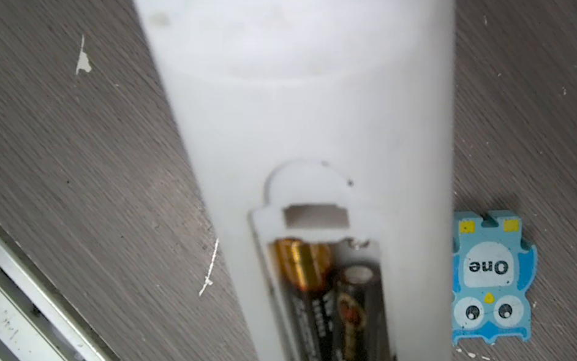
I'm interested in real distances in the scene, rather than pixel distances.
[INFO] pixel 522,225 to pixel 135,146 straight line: 24 cm
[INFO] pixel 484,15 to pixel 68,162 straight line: 26 cm
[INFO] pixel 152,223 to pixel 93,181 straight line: 4 cm
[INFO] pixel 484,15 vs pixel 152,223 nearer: pixel 484,15
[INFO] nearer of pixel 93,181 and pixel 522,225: pixel 522,225
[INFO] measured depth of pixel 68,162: 27 cm
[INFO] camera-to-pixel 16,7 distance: 26 cm
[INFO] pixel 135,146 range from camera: 26 cm
